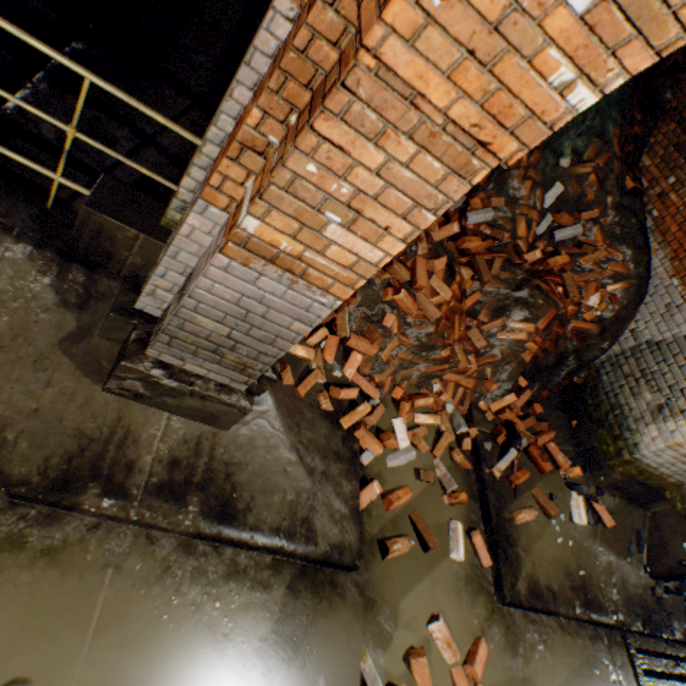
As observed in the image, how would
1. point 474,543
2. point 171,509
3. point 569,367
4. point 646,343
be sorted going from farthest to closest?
1. point 569,367
2. point 646,343
3. point 474,543
4. point 171,509

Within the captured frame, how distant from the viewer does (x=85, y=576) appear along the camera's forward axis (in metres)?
2.57

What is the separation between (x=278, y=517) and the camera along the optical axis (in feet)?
10.8

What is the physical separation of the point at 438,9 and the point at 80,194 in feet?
9.51

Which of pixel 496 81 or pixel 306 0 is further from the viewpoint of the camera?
pixel 306 0

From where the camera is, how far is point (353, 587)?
354cm

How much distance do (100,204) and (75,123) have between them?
1.46ft

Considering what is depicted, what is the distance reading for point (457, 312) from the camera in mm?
5015

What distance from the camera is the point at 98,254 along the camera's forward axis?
2863 millimetres

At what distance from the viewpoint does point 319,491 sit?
3574mm

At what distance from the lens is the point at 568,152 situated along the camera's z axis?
5.63 meters

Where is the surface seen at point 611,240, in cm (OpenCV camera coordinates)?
(330, -128, 568)

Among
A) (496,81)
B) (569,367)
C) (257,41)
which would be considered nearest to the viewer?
(496,81)

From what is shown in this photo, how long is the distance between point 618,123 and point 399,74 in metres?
5.46

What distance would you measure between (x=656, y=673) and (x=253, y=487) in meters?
5.16

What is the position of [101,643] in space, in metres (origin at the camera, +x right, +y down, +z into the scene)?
(-1.26, 1.55, 2.49)

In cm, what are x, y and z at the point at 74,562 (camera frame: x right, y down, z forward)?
(-146, 118, 257)

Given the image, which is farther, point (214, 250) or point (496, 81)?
point (214, 250)

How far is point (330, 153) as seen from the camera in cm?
169

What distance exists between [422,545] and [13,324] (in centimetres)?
351

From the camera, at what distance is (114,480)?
108 inches

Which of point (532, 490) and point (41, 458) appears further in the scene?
point (532, 490)

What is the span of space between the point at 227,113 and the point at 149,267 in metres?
1.17
